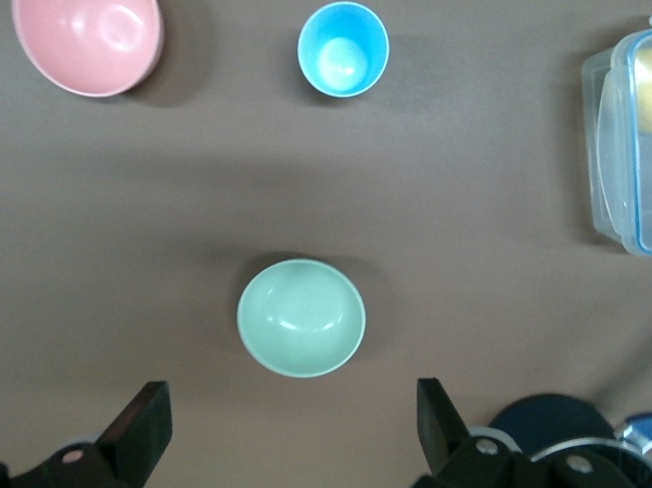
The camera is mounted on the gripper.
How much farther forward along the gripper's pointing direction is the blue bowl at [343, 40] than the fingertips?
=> Around 28.7 cm
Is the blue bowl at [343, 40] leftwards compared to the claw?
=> No
